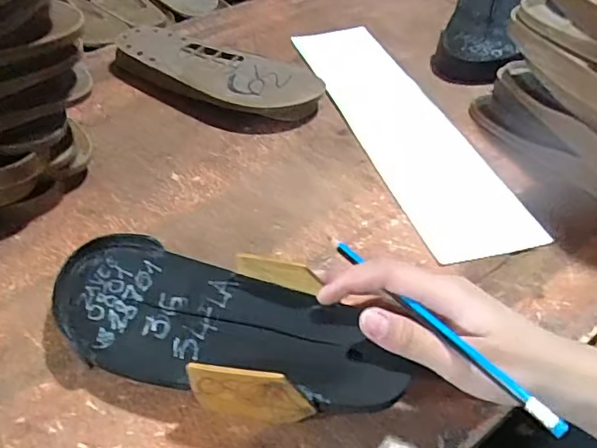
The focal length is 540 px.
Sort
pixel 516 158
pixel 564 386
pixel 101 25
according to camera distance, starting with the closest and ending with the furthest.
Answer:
pixel 564 386 < pixel 516 158 < pixel 101 25

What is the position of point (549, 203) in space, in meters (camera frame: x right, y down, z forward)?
(0.217, -0.018, 0.480)

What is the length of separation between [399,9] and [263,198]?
0.435 metres

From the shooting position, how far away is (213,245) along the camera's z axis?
43.0 centimetres

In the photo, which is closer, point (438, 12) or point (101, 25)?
point (438, 12)

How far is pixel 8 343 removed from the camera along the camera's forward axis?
35.8cm

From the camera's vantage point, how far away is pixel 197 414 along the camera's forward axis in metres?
0.328

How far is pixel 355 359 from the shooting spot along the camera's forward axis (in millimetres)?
317

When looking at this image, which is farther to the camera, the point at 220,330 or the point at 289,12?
the point at 289,12

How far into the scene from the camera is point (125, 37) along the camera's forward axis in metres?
0.603

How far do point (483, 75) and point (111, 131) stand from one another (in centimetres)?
41.0

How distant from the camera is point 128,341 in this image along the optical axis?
1.095 ft

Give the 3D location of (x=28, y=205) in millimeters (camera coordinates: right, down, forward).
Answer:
(-229, -16, 441)

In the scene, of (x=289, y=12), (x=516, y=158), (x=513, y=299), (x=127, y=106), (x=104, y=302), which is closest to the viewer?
(x=104, y=302)

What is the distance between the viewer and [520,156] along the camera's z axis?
0.520 m

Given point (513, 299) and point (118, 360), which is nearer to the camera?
point (118, 360)

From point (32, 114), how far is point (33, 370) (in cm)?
18.7

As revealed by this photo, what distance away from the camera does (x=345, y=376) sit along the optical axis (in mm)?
308

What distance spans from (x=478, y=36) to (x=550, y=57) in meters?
0.202

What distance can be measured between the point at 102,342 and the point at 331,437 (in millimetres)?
154

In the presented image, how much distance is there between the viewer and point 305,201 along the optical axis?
47.2 centimetres

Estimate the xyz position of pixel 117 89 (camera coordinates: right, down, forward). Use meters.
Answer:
(-0.204, -0.151, 0.592)

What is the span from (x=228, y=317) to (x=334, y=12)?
55.5 centimetres
